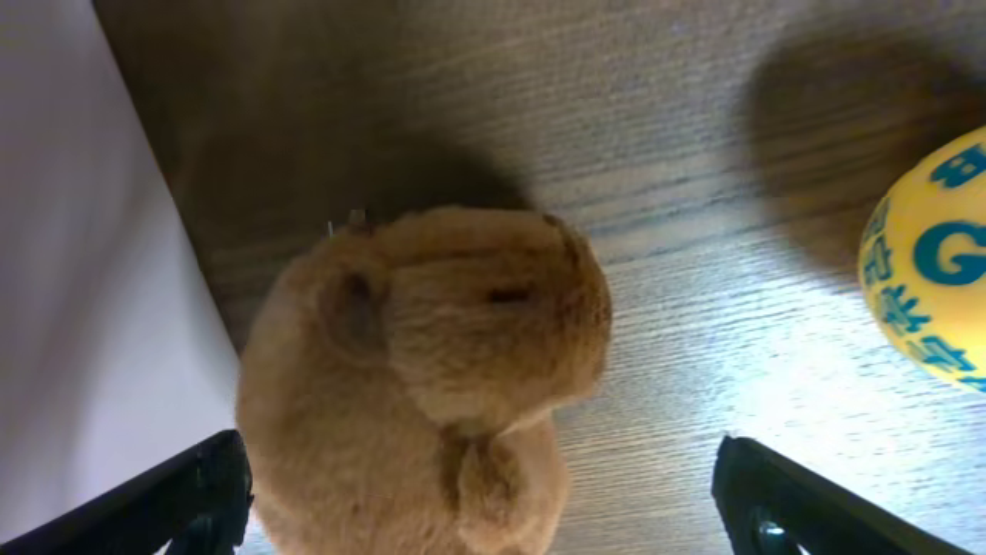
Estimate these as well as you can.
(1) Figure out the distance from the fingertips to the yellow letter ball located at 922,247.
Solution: The gap is 0.104 m.
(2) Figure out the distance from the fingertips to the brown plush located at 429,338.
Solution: The gap is 0.025 m.
